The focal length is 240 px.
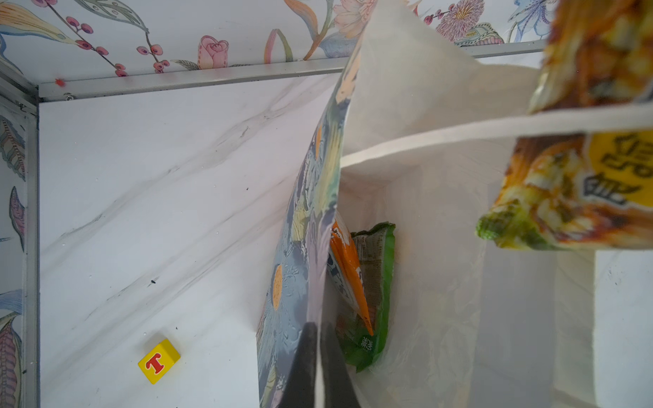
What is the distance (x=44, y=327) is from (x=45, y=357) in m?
0.030

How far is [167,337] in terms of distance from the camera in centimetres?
29.1

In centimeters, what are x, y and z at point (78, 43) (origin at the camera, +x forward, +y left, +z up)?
(30.4, 33.3, 20.2)

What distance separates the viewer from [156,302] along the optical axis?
29.6 centimetres

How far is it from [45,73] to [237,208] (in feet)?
1.086

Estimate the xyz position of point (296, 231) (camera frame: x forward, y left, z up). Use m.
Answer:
(0.149, 0.019, -0.016)

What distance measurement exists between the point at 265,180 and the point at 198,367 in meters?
0.240

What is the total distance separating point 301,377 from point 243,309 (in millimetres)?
280

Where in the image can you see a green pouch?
(375, 289)

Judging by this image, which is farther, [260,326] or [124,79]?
[124,79]

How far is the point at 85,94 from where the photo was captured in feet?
1.134

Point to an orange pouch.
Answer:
(349, 275)

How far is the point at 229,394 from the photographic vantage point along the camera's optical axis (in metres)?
0.292

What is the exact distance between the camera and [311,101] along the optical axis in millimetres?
397

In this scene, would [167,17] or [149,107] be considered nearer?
[167,17]

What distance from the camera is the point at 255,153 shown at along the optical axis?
0.360 metres

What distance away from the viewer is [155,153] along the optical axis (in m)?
0.332

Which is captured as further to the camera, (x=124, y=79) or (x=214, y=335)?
(x=124, y=79)

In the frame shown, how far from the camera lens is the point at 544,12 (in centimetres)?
50.9
